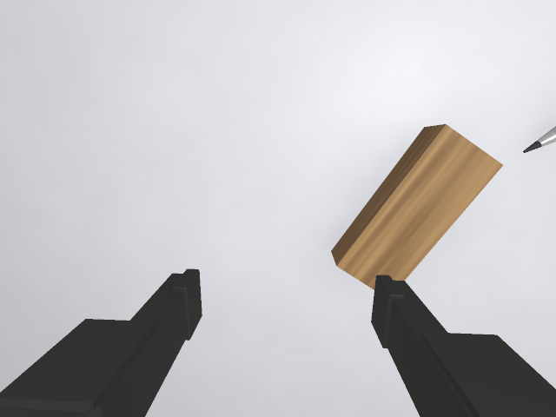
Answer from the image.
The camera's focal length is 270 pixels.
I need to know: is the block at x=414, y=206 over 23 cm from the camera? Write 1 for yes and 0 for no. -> 0
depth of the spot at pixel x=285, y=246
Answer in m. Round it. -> About 0.18 m
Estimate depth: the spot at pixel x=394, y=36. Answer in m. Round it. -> About 0.15 m
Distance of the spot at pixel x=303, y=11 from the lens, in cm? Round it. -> About 15 cm
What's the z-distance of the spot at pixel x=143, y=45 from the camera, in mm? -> About 160 mm
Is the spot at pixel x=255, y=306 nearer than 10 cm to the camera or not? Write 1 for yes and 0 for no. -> 0
